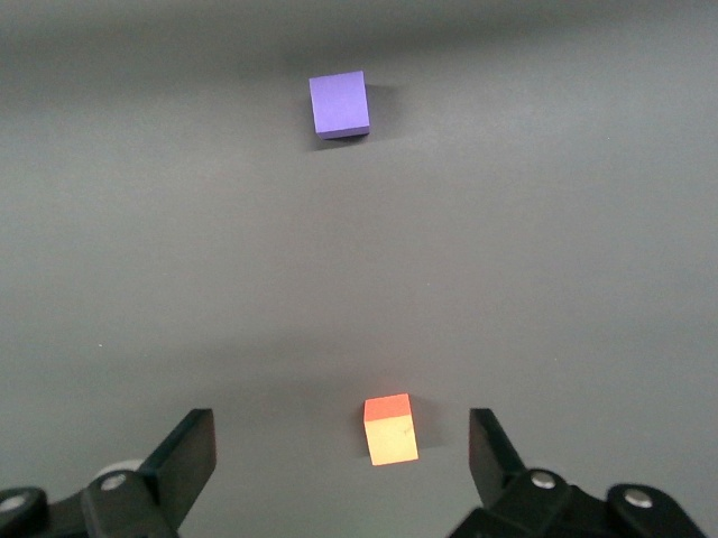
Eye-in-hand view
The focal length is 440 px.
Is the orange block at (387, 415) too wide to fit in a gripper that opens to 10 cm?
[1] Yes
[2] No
2
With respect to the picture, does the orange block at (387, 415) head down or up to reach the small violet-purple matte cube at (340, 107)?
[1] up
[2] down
1
